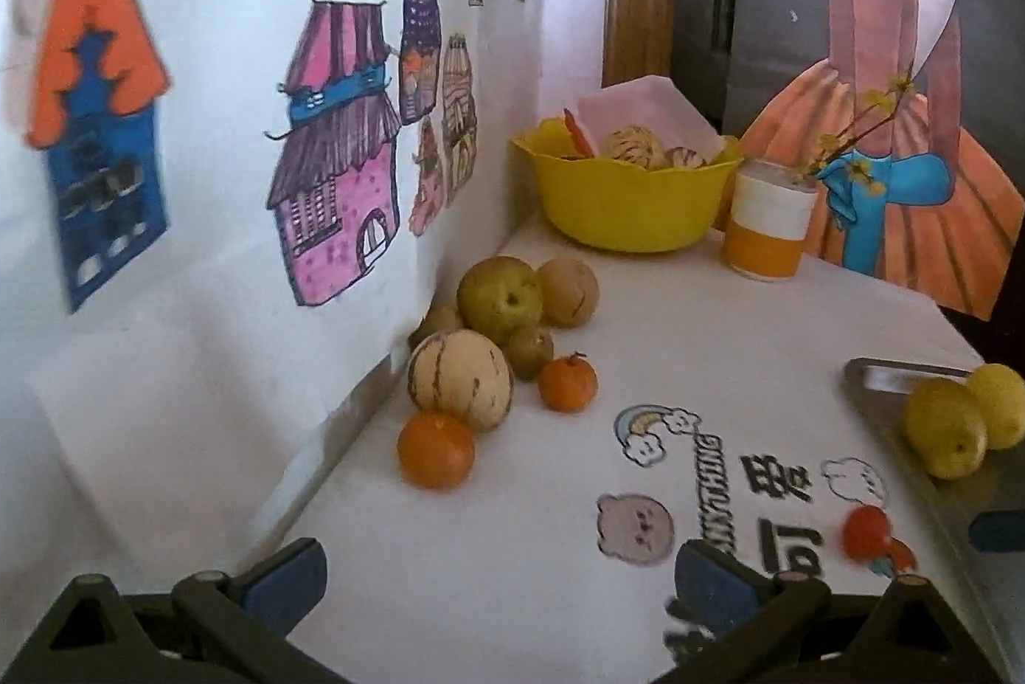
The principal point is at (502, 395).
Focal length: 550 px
1. Suppose the camera sits at the origin with axes x right, y down, z forward. Where, in centimetres, is the orange-and-white cup?
(24.3, -18.0, 42.1)
